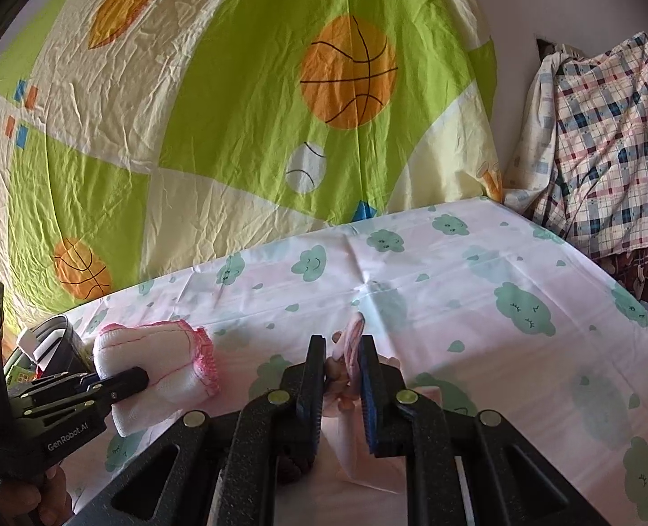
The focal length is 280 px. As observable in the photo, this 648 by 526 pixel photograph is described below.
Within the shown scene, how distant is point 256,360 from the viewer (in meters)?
0.218

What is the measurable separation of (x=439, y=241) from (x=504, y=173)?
213mm

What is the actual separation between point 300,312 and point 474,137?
32.0cm

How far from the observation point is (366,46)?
0.277m

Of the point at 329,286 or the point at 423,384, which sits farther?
the point at 329,286

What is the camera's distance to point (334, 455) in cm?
13.2

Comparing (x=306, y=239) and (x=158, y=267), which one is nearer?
(x=306, y=239)

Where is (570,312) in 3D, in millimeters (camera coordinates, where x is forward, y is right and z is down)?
(159, 206, 40)

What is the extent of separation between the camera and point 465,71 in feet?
0.872

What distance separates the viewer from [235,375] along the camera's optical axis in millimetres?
207

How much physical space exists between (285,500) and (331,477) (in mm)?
31

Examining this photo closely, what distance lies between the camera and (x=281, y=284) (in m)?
0.312

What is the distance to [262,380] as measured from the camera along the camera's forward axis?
0.197 metres

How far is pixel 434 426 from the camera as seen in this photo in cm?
5.8

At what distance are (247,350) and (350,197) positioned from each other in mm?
259

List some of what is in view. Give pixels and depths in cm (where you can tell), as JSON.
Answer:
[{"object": "pale pink cloth", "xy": [354, 329]}, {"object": "basketball-print sheet", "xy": [291, 121], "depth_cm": 33.0}]

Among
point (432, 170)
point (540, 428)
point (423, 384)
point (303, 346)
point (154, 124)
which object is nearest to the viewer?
point (540, 428)

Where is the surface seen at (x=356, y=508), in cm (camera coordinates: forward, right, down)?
(10.1, 1.5, 12.9)
